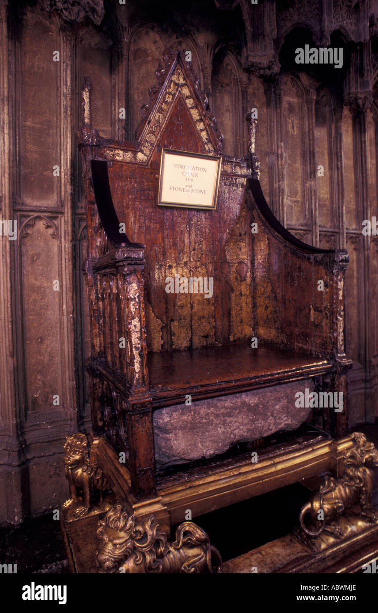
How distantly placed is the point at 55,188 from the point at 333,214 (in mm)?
3073

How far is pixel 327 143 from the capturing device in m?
3.95

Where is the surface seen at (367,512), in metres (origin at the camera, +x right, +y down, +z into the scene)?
(0.92, 1.06, 1.71)

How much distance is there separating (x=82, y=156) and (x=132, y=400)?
5.12 ft

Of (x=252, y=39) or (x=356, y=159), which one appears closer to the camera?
(x=252, y=39)

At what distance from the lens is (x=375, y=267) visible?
13.6 feet

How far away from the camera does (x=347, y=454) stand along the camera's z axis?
1.80 meters

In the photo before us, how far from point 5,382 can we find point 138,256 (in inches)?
69.4

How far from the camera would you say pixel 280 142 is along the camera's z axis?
138 inches

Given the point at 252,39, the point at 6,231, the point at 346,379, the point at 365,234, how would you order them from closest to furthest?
1. the point at 346,379
2. the point at 6,231
3. the point at 252,39
4. the point at 365,234

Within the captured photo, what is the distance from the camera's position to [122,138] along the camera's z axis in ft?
9.28

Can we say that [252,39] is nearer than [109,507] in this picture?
No

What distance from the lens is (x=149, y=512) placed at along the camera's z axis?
1.33 m

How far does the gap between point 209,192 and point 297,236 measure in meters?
1.68

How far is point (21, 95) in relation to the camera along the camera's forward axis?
8.27ft

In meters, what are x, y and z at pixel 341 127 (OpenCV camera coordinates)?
(1.80, -2.11, 3.93)

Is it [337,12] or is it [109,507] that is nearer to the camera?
[109,507]

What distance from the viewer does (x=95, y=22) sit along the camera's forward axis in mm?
2508

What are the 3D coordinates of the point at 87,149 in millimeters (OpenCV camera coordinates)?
(-617, -948, 2014)

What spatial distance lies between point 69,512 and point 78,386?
0.99 metres

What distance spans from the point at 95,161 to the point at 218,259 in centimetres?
104

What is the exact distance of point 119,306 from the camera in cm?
147
